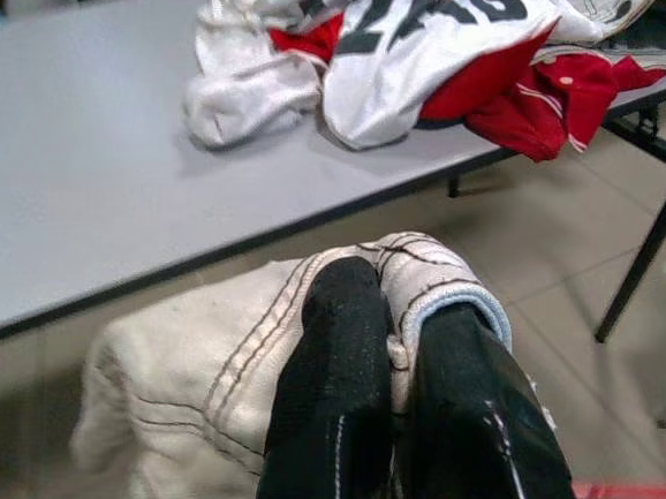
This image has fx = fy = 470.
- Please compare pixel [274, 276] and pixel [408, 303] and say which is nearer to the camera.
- pixel [408, 303]
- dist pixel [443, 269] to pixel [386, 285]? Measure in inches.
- around 0.5 in
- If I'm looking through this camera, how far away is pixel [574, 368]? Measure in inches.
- around 39.2 in
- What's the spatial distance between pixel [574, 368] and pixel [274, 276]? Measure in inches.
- around 41.5 in
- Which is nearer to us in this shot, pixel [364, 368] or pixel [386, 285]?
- pixel [364, 368]
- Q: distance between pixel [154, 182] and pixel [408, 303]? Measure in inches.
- around 15.3 in
